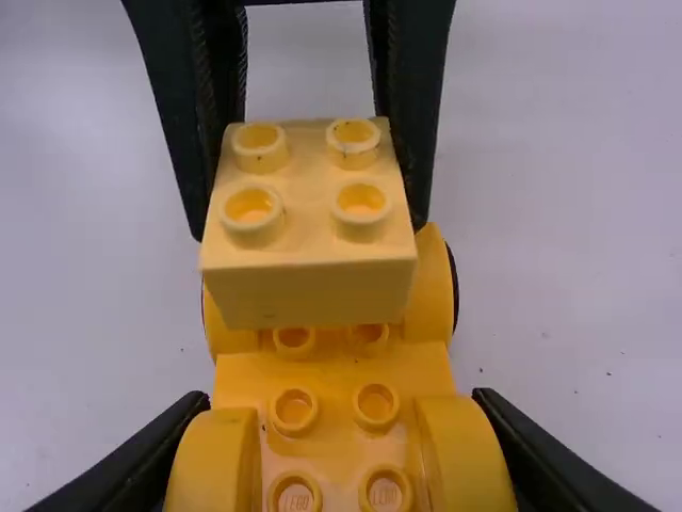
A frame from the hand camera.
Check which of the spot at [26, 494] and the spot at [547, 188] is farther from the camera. The spot at [547, 188]
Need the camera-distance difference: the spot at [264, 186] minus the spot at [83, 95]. -13.1 centimetres
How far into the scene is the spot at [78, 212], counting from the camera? 15.1 centimetres
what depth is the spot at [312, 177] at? 7.3 centimetres
